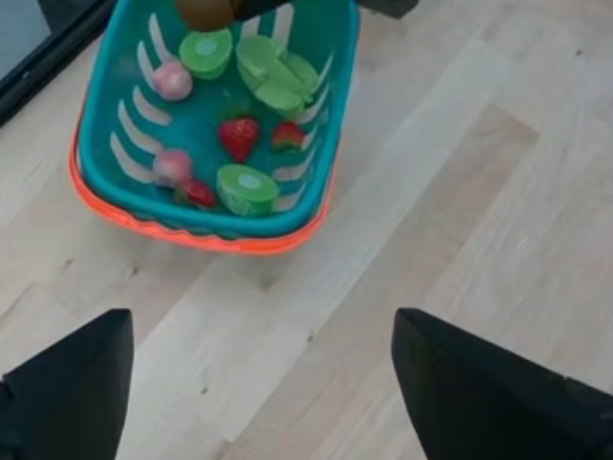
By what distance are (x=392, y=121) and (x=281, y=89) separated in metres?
0.10

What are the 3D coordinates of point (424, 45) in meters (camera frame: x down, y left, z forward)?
(-0.162, -0.100, 0.508)

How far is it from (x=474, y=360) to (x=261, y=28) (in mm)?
413

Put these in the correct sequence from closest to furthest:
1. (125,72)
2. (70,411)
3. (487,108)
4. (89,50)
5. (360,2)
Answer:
1. (70,411)
2. (360,2)
3. (125,72)
4. (89,50)
5. (487,108)

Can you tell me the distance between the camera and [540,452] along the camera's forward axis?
2.75 inches

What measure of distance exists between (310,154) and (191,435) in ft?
0.72

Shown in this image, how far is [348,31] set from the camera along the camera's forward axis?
0.39 m

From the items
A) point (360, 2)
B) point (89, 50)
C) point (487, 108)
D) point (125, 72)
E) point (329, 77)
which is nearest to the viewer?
point (360, 2)

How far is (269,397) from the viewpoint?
38.5cm

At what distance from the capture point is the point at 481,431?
0.08 metres

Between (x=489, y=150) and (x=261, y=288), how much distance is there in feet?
0.73

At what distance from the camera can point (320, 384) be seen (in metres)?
0.39

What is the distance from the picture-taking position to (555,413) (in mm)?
69

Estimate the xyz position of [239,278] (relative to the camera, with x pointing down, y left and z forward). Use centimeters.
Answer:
(3.6, 5.2, 41.0)

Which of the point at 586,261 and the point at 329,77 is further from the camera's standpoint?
the point at 586,261

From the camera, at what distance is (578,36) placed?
21.02 inches

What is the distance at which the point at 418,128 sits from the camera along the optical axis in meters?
0.48

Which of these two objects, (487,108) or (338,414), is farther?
(487,108)

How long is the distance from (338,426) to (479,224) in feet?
0.63

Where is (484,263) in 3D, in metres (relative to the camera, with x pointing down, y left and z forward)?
(0.026, -0.132, 0.445)

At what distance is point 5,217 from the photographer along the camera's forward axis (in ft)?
1.30

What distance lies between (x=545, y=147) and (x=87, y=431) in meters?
0.48

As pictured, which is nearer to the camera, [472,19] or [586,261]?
[586,261]
